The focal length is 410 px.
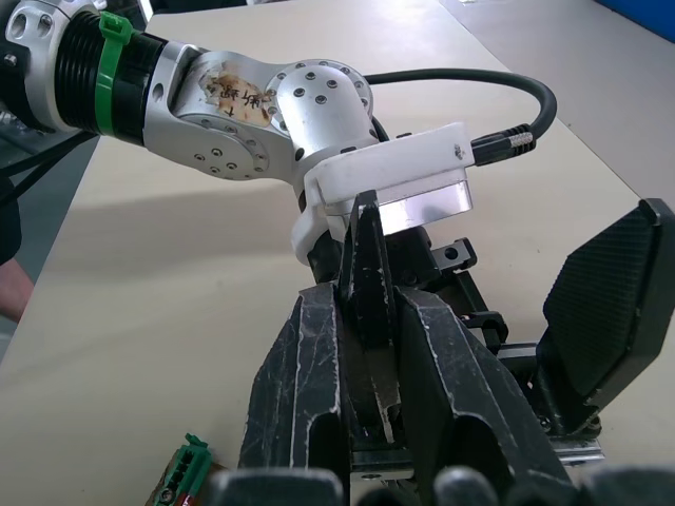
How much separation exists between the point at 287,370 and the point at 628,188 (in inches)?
11.55

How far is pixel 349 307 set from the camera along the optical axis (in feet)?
0.280

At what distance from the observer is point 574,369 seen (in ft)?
0.337

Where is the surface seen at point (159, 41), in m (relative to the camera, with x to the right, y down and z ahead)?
(-0.086, -0.100, 0.195)

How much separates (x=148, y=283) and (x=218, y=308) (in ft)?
0.168

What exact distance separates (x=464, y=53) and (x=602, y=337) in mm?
419

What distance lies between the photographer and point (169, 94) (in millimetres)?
192

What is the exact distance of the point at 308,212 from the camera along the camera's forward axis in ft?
0.569

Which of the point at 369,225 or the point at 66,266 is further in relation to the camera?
the point at 66,266

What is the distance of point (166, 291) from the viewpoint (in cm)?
23.8

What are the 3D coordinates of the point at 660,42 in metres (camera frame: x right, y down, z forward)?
(0.331, -0.211, 0.412)

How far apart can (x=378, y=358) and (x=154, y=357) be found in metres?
0.162

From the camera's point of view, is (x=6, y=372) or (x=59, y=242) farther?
(x=59, y=242)

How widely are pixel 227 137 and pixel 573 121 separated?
28.2 cm

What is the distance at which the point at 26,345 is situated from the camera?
218 mm

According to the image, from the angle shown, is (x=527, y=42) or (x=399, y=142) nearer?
(x=399, y=142)

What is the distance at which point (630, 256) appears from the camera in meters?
0.082

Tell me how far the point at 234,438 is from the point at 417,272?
0.109 meters

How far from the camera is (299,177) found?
0.192 m

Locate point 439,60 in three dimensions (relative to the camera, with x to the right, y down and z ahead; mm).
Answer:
(106, -196, 423)

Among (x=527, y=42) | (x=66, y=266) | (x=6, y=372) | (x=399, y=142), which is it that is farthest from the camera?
(x=527, y=42)

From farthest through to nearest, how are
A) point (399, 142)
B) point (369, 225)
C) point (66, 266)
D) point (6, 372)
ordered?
point (66, 266) > point (6, 372) > point (399, 142) > point (369, 225)

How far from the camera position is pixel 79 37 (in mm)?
184
